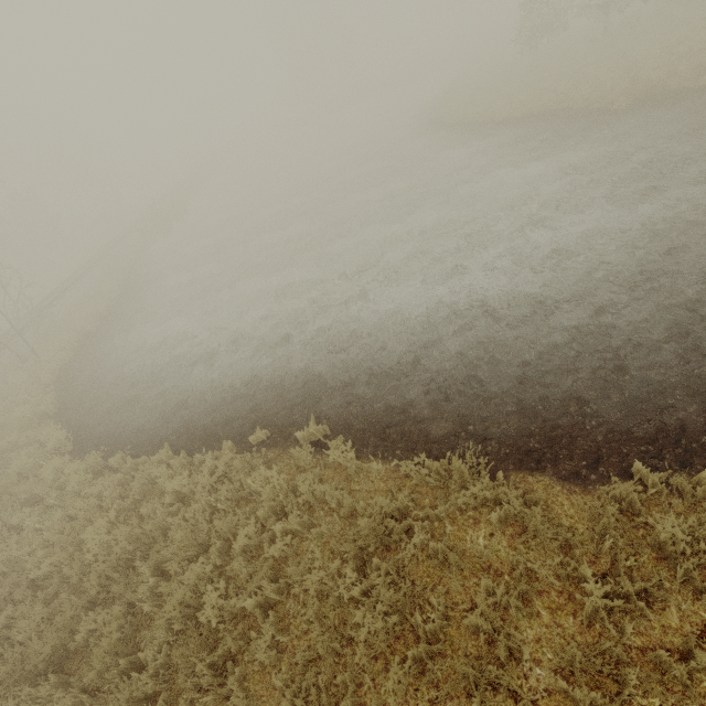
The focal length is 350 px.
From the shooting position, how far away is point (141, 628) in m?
5.25

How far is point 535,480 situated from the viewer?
475cm

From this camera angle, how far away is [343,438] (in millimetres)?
6504

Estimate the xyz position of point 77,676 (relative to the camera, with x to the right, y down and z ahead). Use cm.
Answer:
(-370, 435, 474)

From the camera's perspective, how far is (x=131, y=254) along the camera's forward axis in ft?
86.5

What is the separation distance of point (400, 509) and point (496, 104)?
69.7 feet

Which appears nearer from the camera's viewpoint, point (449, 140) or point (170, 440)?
point (170, 440)

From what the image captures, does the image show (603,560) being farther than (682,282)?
No

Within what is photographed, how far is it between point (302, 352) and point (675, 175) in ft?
34.0

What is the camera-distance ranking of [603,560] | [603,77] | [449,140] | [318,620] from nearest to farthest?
[603,560]
[318,620]
[603,77]
[449,140]

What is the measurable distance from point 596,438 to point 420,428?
2497 millimetres

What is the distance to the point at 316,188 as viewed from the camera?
21.8 meters

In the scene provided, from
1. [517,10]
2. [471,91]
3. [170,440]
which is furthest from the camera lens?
[517,10]

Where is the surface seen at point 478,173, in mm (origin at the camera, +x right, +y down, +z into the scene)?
(4874, -6978, 13742)

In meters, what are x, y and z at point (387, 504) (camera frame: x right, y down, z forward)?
(0.48, 2.08, 4.83)

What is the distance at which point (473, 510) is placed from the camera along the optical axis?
15.6 feet

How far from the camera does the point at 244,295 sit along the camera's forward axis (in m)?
13.5

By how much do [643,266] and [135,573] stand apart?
10933 mm

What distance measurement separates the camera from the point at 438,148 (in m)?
18.2

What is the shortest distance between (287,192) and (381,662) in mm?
25042

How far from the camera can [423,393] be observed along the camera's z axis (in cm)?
664

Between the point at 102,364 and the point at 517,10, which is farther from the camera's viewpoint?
the point at 517,10
